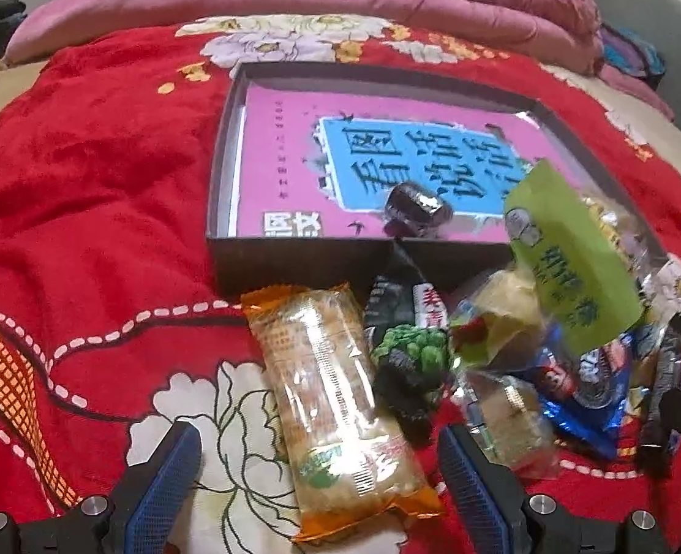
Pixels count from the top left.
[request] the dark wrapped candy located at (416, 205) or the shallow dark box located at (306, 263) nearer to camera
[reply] the shallow dark box
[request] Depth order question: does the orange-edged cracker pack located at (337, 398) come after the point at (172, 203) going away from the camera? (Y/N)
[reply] N
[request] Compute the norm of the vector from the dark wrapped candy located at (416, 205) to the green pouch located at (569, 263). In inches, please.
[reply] 3.2 inches
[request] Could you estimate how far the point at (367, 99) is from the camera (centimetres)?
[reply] 31.5 centimetres
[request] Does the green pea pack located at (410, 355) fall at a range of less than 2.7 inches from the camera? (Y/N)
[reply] N
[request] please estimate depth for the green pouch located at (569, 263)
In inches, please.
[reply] 5.3 inches
